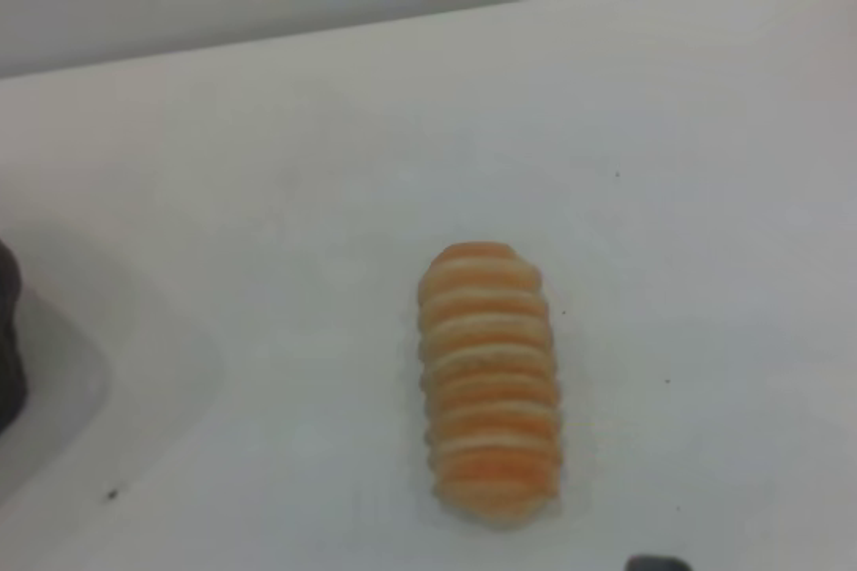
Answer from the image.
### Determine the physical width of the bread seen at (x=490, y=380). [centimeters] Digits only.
6.3

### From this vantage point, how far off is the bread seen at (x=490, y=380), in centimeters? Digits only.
42.8

